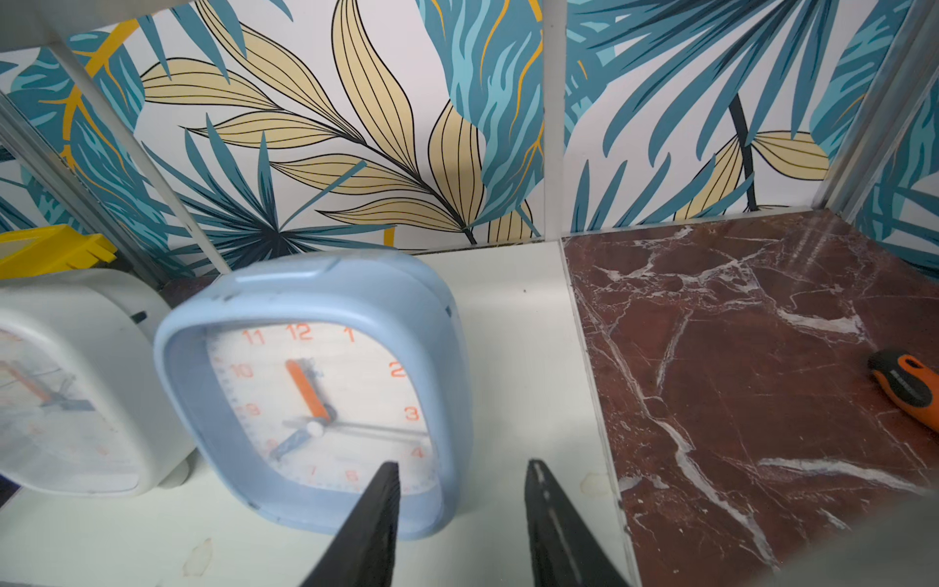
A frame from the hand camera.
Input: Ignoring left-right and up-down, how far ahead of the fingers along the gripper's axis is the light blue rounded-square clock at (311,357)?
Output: 1.7 cm
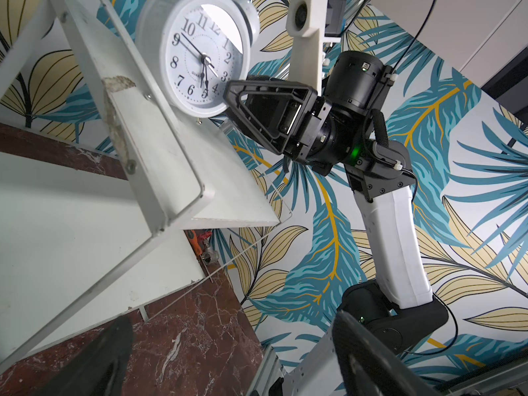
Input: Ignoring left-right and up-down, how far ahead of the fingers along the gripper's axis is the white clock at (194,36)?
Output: 13.0 cm
